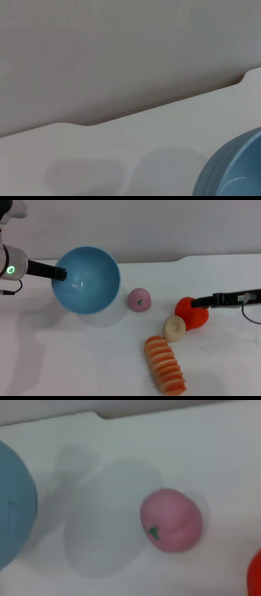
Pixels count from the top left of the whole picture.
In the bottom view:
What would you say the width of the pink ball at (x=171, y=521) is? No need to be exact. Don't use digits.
Six centimetres

